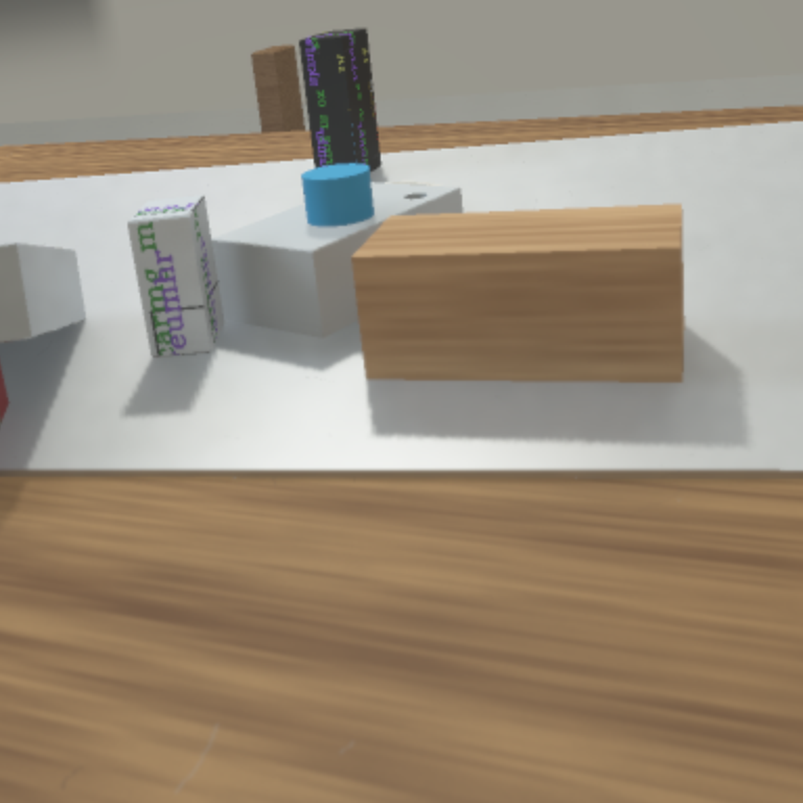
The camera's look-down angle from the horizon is 24 degrees.
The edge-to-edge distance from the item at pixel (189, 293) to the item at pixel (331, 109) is 0.245 m.
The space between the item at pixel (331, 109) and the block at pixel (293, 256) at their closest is 0.158 m.
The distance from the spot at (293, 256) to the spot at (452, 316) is 0.080 m.
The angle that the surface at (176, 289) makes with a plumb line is 0 degrees.
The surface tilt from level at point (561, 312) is 90 degrees.
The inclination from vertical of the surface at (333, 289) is 0 degrees.
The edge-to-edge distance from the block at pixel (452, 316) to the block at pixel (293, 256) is 0.020 m.
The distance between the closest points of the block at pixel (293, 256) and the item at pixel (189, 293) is 0.004 m.
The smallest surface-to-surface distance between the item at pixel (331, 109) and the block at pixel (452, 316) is 0.263 m.
